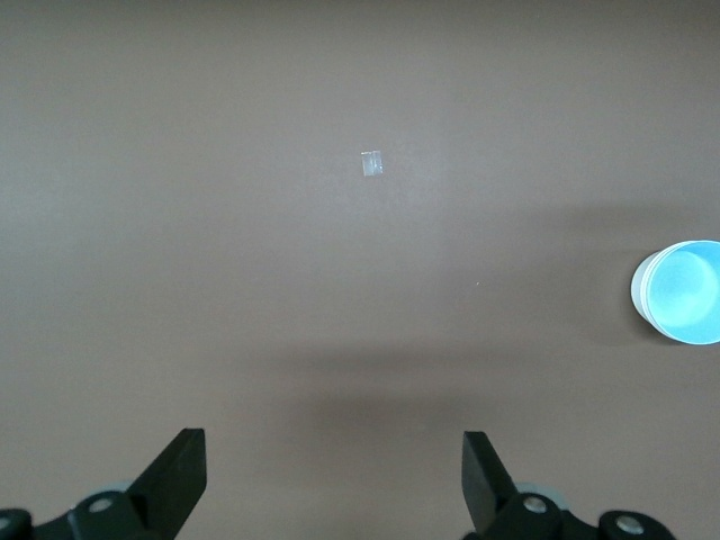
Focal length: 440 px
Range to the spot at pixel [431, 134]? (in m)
0.551m

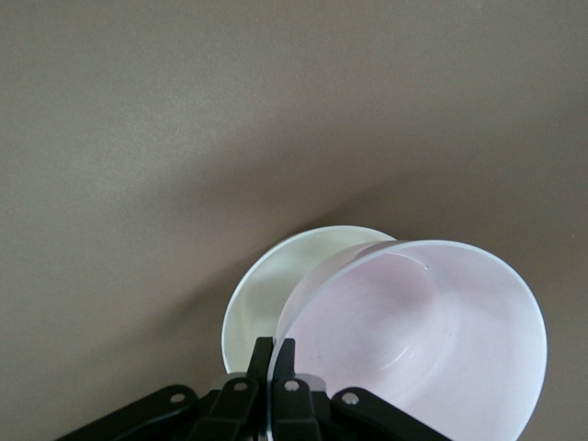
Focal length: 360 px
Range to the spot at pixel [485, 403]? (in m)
0.158m

